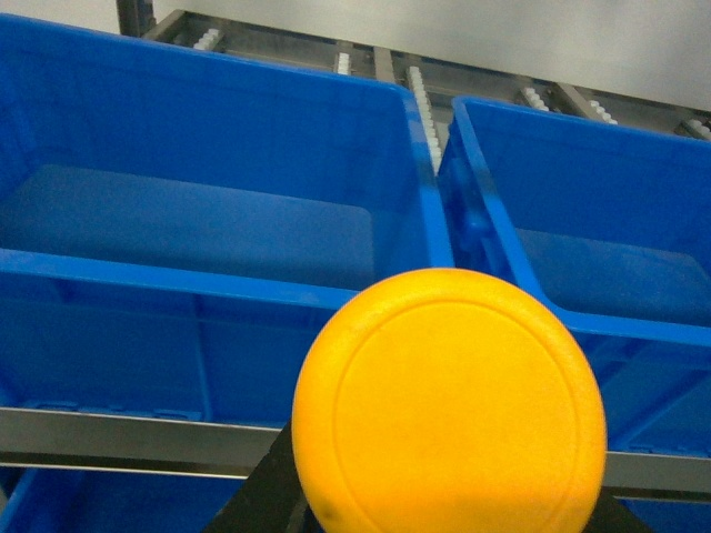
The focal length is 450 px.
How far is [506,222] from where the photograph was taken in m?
0.342

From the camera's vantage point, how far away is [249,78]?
18.09 inches

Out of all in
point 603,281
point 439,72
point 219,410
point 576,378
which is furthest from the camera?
point 439,72

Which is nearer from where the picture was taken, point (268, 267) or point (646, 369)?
point (646, 369)

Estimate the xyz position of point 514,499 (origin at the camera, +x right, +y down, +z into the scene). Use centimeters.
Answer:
(2.0, 3.0, 6.0)

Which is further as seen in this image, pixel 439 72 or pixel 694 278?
pixel 439 72

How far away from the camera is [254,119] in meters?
0.491

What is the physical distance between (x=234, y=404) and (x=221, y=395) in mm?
15

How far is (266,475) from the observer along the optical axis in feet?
0.219

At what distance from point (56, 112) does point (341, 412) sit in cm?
57.5

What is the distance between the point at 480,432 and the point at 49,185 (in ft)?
1.945

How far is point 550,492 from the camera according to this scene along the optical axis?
0.198 feet

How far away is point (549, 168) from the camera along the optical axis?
542 millimetres

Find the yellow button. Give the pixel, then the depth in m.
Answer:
(449,405), 0.062 m

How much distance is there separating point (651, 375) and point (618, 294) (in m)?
0.277

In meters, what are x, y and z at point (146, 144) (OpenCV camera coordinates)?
(-0.253, -0.151, 0.513)

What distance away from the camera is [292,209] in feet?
1.791

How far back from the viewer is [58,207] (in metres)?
0.485
